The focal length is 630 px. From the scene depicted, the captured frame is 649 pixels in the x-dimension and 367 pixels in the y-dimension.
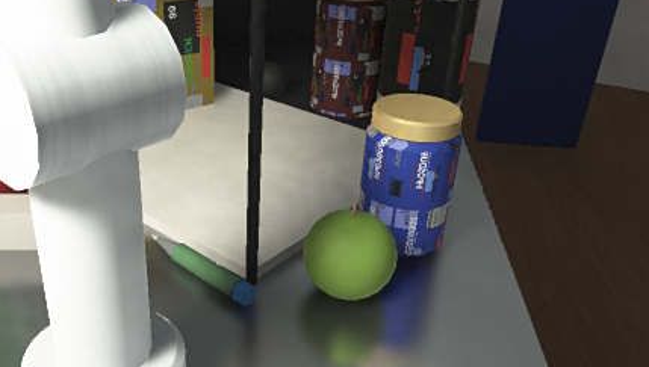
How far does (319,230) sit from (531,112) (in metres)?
2.34

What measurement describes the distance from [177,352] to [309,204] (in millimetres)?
224

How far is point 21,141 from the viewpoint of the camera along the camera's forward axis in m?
0.22

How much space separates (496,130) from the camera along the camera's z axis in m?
2.63

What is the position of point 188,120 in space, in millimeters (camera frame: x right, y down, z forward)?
(-146, -68, 671)

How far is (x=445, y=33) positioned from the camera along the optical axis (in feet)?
2.06

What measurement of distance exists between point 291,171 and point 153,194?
0.13m

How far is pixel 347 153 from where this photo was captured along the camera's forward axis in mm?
622

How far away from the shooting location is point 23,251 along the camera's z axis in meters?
0.45

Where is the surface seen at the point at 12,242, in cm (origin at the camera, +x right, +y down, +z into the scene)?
(-23.0, 4.4, 44.6)

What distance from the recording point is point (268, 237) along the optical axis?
1.560ft

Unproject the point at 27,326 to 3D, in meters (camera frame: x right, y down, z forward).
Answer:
(-0.185, 0.090, 0.378)

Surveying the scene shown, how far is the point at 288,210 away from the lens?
1.687ft

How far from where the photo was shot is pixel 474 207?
1.849 ft

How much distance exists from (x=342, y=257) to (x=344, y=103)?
0.34 m

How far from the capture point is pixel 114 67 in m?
0.23
